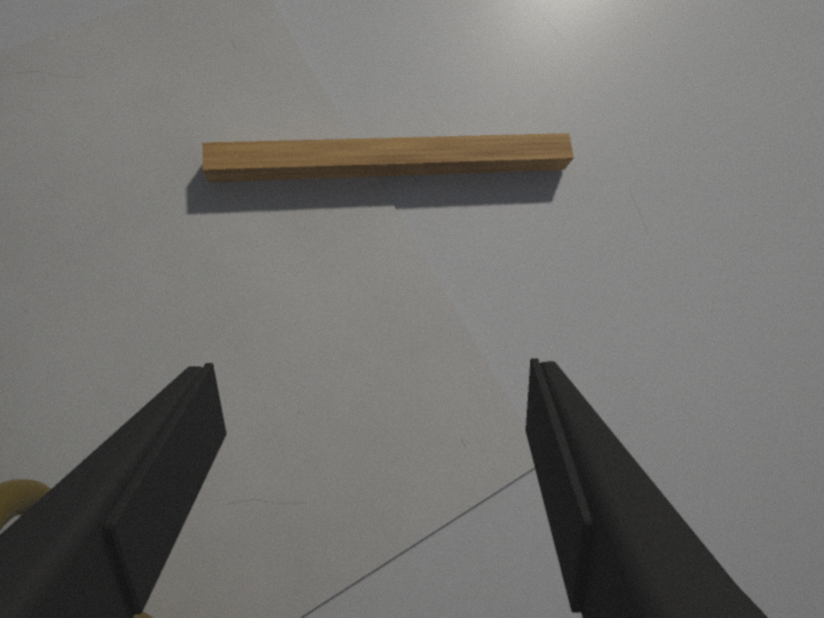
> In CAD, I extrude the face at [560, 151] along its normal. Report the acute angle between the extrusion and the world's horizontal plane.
90°
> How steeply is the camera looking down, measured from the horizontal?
74°
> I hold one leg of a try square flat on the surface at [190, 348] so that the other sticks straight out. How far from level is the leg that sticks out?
90°
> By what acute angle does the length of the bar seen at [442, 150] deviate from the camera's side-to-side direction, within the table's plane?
6°
